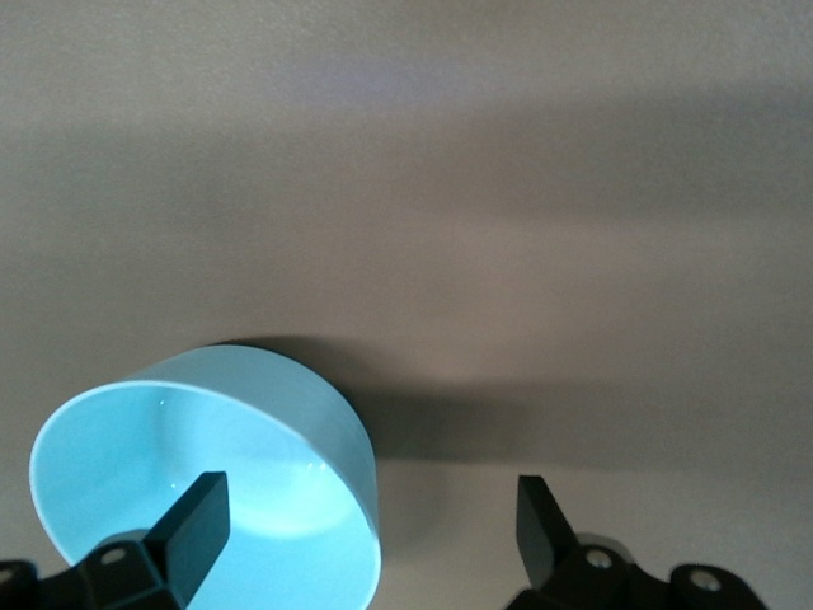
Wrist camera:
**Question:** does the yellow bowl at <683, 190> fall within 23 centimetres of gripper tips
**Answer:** Not visible.

**Question:** What's the lateral misalignment of the blue bowl at <151, 497> relative to the jaws, in cm? Spell it out.
**Answer:** Left by ten centimetres.

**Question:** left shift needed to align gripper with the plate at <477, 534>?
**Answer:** Not in the image.

